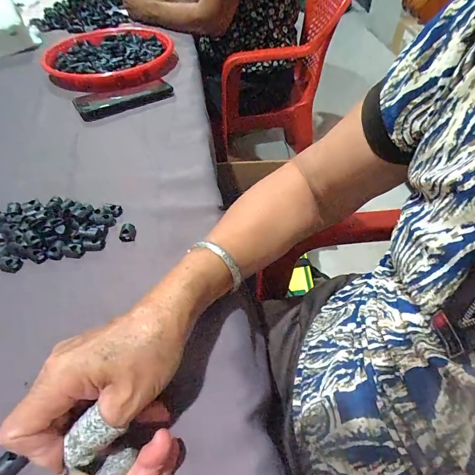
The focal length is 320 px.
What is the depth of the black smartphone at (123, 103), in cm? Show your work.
Edge pixels: (76, 111), (172, 87)
Physical size across the view ≈ 16.7 cm
Size in pixels = √((172 − 76)² + (111 − 87)²) = 99 px
Depth = focal length × physical size ÷ size in pixels = 320 × 16.7 ÷ 99 = 54.0 cm
